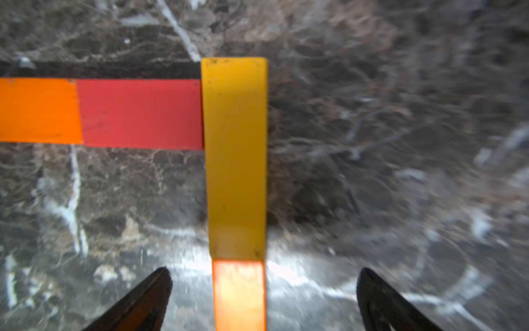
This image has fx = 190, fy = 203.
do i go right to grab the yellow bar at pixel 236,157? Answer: no
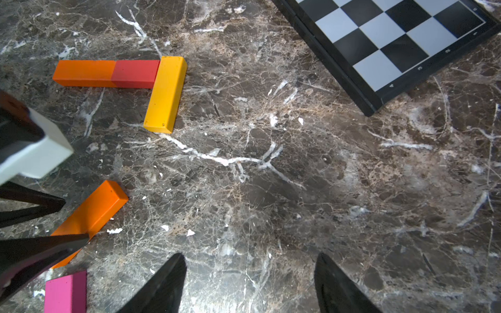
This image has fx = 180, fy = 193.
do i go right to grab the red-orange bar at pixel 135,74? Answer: no
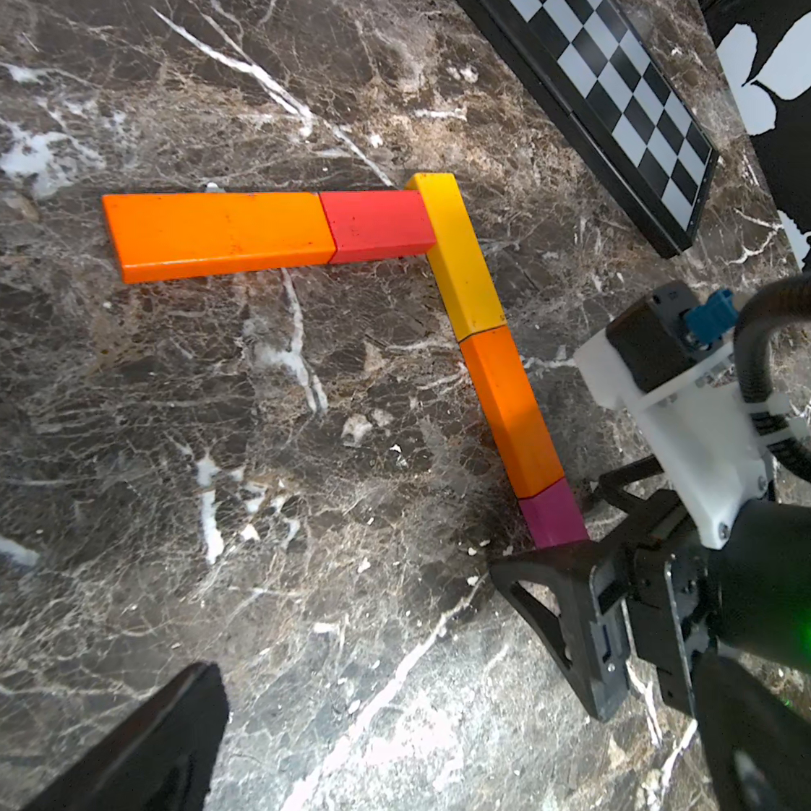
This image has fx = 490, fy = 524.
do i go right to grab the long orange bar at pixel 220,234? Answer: no
